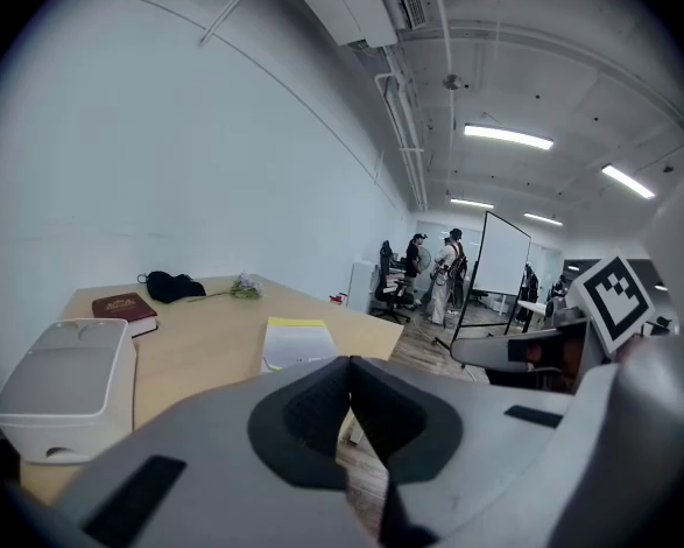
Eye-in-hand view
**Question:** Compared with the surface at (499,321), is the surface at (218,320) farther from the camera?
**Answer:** No

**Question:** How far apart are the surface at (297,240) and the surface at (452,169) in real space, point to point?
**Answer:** Approximately 4.93 m

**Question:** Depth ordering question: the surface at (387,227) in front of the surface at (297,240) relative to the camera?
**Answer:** No

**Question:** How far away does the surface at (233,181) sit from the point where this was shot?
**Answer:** Approximately 0.86 m

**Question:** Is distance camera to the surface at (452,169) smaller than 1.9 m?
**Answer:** No

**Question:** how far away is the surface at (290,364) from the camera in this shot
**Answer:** Approximately 0.36 m

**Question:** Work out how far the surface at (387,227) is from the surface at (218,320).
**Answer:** Approximately 3.52 m

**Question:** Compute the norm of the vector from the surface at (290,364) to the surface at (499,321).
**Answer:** Approximately 4.83 m

